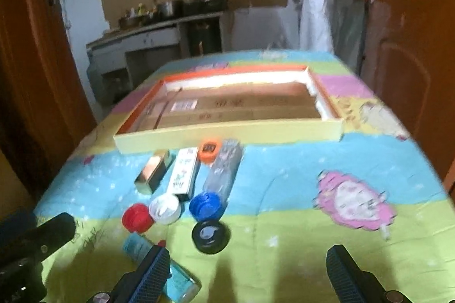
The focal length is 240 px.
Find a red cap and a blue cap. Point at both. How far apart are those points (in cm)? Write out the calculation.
Red cap: pixel (136, 218), depth ≈ 21.1 cm
Blue cap: pixel (205, 206), depth ≈ 22.0 cm
Offset in the image plane ≈ 6.9 cm
Depth offset = 22.0 − 21.1 = 0.9 cm
Straight-line distance = √(offset in the image plane² + depth offset²) = √(6.9² + 0.9²) = 7.0 cm
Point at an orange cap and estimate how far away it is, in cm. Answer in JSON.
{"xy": [210, 147], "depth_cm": 27.8}
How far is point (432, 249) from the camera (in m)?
0.17
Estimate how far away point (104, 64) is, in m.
1.61
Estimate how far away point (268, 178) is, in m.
0.25
